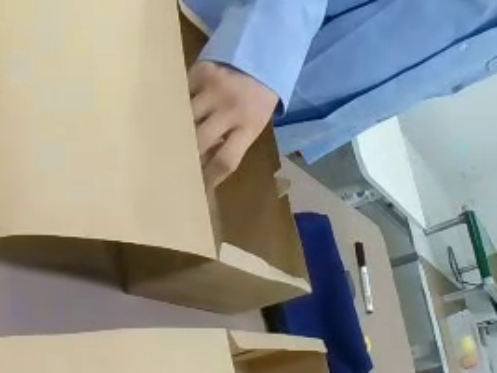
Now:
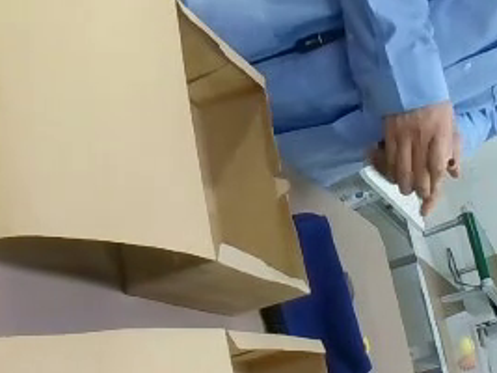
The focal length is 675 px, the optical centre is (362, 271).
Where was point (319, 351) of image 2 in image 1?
[320, 350]
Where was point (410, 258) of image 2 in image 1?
[411, 256]
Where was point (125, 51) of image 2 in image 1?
[126, 49]
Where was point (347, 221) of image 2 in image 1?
[348, 219]
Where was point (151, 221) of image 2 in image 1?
[152, 219]
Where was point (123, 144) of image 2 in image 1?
[124, 143]
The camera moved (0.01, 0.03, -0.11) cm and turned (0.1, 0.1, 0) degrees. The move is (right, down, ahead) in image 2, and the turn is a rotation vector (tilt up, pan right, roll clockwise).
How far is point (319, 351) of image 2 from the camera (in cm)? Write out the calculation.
Match in image 1: (320, 350)
Lens distortion: small
Corrected for the turn = (320, 350) rotated by (-0.1, -0.1, 0) degrees = (319, 351)
Shift in x = 319 - 319 = 0 px, too small to triangulate
Depth ≈ 59.6 cm
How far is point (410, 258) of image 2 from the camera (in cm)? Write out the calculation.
Match in image 1: (411, 256)
Lens distortion: small
Corrected for the turn = (411, 256) rotated by (-0.1, -0.1, 0) degrees = (410, 257)
Shift in y = 257 - 258 = -1 px, too small to triangulate
Depth ≈ 219.5 cm
